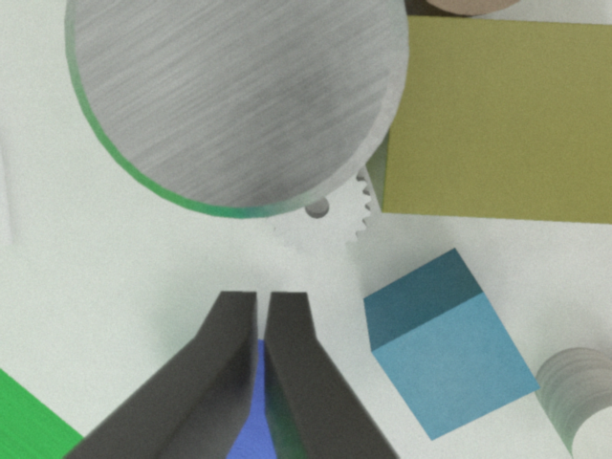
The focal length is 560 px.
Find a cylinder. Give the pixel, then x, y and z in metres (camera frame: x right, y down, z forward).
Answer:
(579,400), at (0.112, 0.070, 0.227)

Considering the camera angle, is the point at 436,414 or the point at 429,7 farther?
the point at 436,414

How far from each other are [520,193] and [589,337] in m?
0.129

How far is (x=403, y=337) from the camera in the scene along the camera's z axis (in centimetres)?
20.5

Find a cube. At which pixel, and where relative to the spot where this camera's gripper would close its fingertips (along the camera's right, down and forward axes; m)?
[445,346], offset (0.062, 0.019, 0.067)

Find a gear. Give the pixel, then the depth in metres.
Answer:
(327, 222), 0.233 metres

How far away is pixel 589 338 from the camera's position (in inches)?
10.02

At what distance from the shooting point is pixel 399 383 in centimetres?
21.1

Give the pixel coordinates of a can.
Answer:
(238, 95)

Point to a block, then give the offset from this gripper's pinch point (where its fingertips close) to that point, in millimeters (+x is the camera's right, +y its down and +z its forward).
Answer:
[501, 122], offset (65, -54, 16)

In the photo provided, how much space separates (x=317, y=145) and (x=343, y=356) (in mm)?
162

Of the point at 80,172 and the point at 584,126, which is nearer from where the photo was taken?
the point at 584,126

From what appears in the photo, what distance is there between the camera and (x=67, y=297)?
0.843ft

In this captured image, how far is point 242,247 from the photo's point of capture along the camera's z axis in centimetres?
24.6

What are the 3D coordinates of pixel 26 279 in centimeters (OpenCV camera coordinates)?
(-12.8, 2.3, 25.5)

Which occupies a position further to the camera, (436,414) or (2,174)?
(2,174)

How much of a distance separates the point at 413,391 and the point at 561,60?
0.127 metres

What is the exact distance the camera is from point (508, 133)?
0.511 feet

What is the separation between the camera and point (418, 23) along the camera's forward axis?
14.8 centimetres

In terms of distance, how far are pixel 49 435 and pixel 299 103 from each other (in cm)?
59.7

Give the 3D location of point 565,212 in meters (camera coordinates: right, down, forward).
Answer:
(0.076, -0.005, 0.162)

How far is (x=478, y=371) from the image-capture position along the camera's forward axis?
0.685 ft
